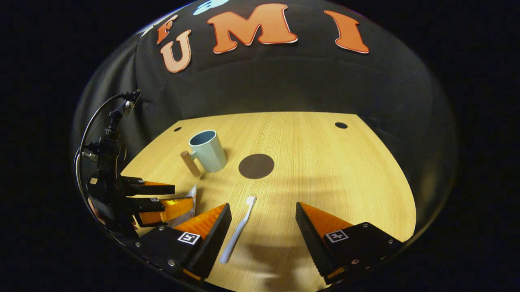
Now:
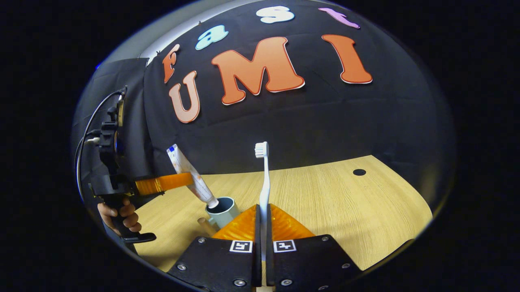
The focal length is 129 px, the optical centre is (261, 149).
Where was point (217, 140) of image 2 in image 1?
[206, 86]
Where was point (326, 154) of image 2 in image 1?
[310, 104]
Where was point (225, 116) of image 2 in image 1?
[215, 62]
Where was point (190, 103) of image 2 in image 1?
[181, 55]
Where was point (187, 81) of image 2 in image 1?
[180, 38]
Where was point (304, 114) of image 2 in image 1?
[293, 64]
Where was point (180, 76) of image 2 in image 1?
[173, 35]
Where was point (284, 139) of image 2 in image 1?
[271, 85]
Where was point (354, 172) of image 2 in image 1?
[336, 124]
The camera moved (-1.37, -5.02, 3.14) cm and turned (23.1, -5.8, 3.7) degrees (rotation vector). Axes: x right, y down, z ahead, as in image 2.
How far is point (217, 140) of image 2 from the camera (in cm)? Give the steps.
Same point in image 1: (206, 86)
Lens distortion: too large to triangulate
Estimated depth ≈ 63.9 cm
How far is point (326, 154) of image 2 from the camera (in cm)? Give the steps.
Same point in image 1: (310, 104)
Lens distortion: too large to triangulate
Estimated depth ≈ 50.1 cm
